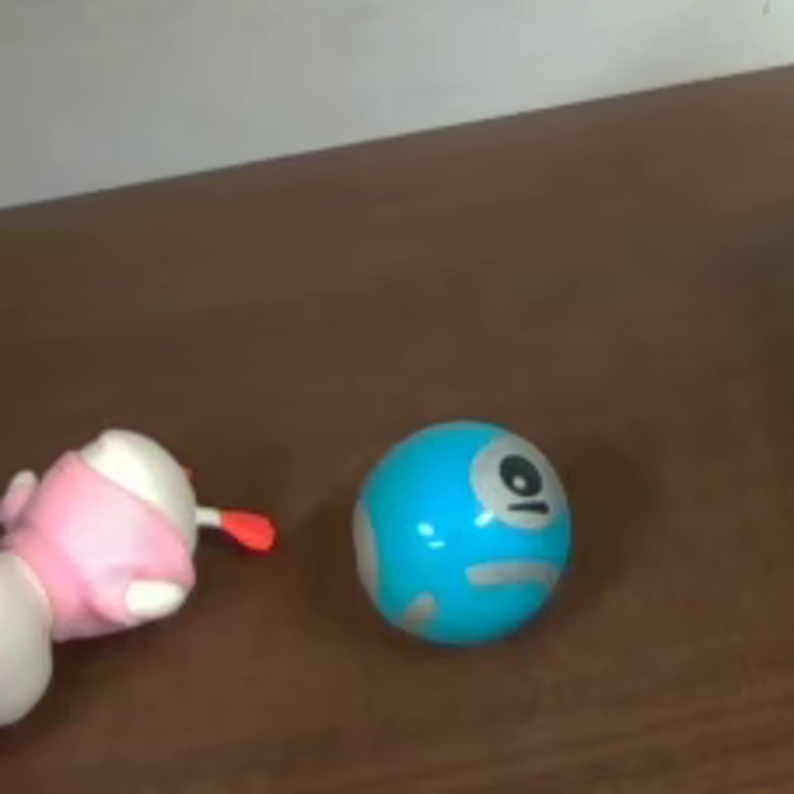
Imagine a barrier running down the left edge of the frame. Which would be nearer to it sideways, the pink toy or the blue ball? -> the pink toy
Suppose the pink toy gets flicked horizontally so it crosses the whole picture before leaving. Does it go left or right? -> right
